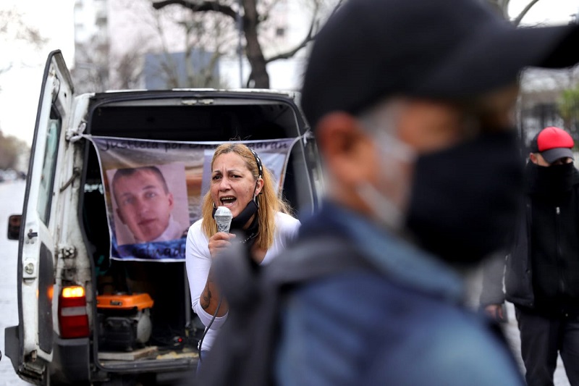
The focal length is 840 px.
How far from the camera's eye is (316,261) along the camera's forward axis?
1069mm

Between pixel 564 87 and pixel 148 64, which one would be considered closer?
pixel 564 87

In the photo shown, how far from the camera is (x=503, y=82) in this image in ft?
3.37

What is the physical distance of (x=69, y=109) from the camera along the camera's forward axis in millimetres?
5738

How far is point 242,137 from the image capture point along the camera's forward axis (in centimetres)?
706

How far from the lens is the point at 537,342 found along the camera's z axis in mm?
4836

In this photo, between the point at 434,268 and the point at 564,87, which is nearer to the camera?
the point at 434,268

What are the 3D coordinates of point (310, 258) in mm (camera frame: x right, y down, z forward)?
(26, 84, 1076)

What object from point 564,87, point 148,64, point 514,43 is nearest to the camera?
point 514,43

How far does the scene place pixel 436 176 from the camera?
1027mm

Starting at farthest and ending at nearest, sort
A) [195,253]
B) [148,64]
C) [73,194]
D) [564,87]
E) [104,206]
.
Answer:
[148,64] → [104,206] → [73,194] → [195,253] → [564,87]

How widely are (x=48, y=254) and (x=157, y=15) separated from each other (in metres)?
32.3

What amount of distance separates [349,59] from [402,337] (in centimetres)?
36

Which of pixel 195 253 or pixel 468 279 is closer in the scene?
pixel 468 279

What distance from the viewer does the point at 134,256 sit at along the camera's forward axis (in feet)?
21.5

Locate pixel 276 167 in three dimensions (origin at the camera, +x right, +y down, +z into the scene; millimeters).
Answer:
(-107, -203, 6762)

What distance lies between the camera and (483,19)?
1.07m

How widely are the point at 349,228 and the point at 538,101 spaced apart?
0.57m

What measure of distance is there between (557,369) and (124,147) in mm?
4154

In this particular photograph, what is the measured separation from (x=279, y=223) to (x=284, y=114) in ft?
10.4

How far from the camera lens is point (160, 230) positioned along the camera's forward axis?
6707 mm

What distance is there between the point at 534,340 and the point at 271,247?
210cm

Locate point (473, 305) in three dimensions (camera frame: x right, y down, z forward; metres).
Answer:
(0.24, 0.15, 1.11)
